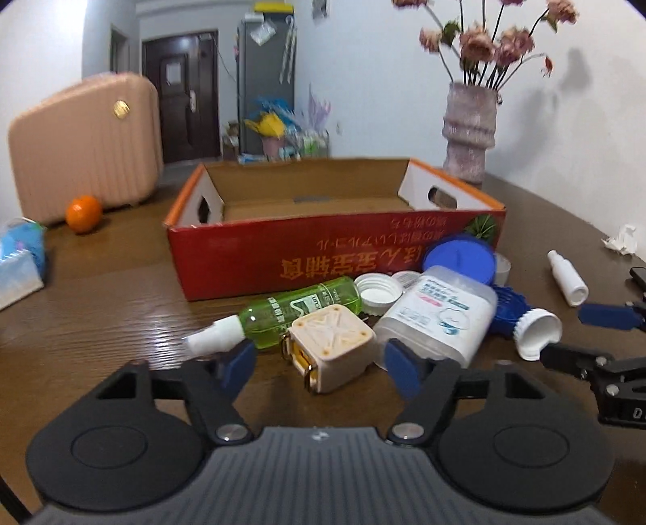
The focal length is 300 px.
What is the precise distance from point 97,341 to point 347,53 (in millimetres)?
1972

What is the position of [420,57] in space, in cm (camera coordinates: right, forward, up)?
(40.8, 97.2, 88.2)

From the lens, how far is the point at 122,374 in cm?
7.8

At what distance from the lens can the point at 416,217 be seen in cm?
24.9

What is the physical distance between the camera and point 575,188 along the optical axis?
524 millimetres

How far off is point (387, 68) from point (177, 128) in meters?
3.87

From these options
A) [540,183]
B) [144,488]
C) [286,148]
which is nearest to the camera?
[144,488]

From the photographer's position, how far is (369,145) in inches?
60.51

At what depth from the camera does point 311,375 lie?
6.64 inches

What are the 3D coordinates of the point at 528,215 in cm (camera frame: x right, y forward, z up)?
(40.7, 48.5, 10.8)

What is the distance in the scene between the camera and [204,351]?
0.590 feet

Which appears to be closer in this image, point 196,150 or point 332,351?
point 332,351

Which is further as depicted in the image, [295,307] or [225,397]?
[295,307]

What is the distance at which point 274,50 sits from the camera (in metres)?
2.39

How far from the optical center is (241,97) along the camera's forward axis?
2588 millimetres

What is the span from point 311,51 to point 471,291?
2618 millimetres

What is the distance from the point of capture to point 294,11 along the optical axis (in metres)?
2.17

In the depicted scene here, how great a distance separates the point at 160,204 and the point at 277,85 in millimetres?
2774

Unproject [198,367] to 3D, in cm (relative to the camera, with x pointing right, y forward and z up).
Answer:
(-4.1, 9.1, -3.3)

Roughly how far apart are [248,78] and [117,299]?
9.830 ft

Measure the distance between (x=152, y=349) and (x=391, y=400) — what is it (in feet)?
0.57

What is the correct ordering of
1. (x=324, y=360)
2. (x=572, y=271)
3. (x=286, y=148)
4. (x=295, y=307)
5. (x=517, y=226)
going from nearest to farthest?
(x=324, y=360)
(x=295, y=307)
(x=572, y=271)
(x=517, y=226)
(x=286, y=148)

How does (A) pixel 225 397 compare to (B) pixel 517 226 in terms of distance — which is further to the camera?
(B) pixel 517 226
